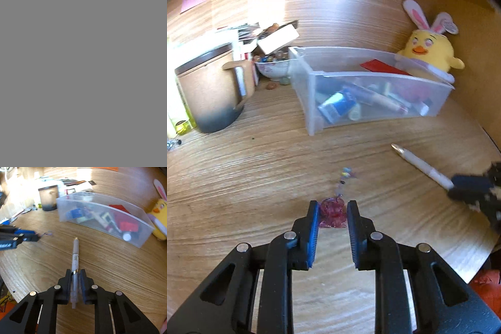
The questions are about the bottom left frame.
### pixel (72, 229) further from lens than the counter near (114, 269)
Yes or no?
Yes.

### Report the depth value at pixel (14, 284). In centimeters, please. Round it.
It's 10 cm away.

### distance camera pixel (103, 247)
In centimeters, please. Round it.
About 17 cm from the camera.

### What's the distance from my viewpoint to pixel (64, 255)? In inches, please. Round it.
The depth is 6 in.

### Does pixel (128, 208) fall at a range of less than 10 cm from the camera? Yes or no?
No.

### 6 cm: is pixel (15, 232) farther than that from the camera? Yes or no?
Yes.

